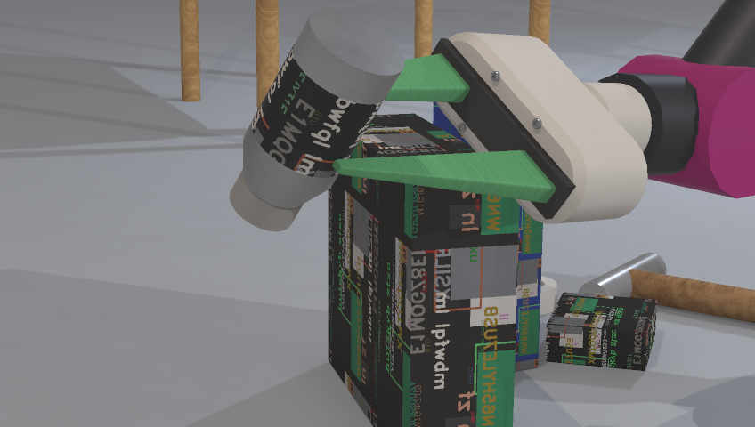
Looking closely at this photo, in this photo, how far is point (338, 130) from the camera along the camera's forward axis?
1.850ft

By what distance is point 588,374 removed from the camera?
966 mm

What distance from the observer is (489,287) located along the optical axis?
2.558ft

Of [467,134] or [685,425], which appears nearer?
[467,134]

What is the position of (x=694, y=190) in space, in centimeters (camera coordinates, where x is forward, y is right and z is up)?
(153.1, 34.5, 2.5)

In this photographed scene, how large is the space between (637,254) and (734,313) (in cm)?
20.5

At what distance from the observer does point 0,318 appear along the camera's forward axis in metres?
1.079

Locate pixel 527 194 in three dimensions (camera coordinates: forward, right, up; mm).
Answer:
(635, 68, 9)

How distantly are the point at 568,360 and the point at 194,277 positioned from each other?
0.356 meters

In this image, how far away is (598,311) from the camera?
101.0 centimetres

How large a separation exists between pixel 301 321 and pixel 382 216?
274 millimetres

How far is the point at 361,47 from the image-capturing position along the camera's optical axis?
1.839 ft

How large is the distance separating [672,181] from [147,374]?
15.28 inches

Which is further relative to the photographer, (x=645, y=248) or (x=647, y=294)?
(x=645, y=248)

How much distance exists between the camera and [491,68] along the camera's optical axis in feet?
2.211

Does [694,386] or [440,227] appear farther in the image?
[694,386]

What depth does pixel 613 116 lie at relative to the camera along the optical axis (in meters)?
0.700
